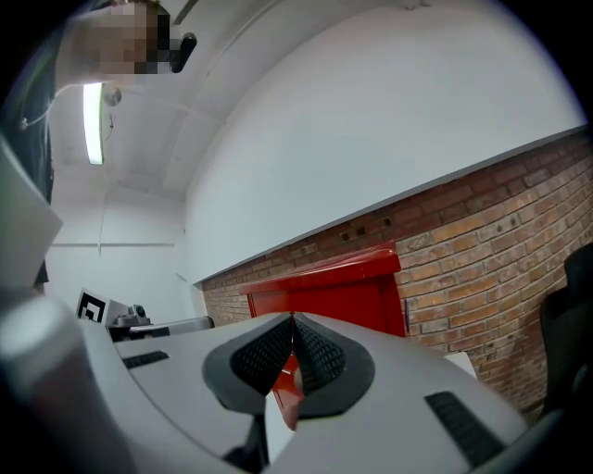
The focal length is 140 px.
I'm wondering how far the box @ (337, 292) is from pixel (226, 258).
Just about 3.4 feet.
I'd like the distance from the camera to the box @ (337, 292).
I'd say 0.6 feet.
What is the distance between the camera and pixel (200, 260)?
Close to 4.8 feet.
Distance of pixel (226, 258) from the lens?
The camera is 3.4 feet from pixel (226, 258).
